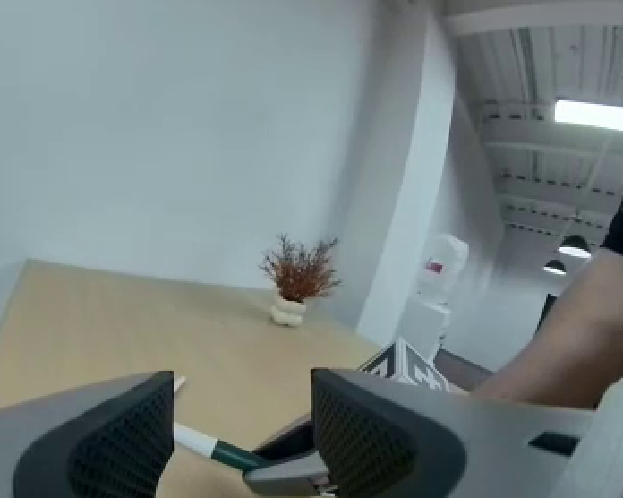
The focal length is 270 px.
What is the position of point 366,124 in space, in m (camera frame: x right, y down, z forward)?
(0.294, -0.627, 1.325)

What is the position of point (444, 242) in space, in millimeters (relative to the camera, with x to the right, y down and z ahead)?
(846, -36, 1695)

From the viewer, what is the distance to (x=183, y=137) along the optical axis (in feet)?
2.364

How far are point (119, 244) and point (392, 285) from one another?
1.265 meters

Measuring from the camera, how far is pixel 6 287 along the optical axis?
42.0cm

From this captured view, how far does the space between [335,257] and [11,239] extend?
1.304 meters

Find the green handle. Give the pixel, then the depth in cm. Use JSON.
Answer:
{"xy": [230, 455], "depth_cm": 21.8}

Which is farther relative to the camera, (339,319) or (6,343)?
(339,319)

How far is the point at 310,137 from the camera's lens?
108.0cm

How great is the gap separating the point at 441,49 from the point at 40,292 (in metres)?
2.136

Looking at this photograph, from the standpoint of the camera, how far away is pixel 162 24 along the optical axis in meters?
0.568

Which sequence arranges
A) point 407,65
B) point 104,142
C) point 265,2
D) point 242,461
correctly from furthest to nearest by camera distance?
point 407,65 → point 265,2 → point 104,142 → point 242,461

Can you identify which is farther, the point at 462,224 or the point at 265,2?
the point at 462,224

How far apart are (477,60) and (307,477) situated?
302.1cm

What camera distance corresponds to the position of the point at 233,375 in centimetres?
44.6

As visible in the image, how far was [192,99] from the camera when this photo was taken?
708 mm

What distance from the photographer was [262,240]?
40.66 inches

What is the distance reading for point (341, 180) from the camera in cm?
127.9
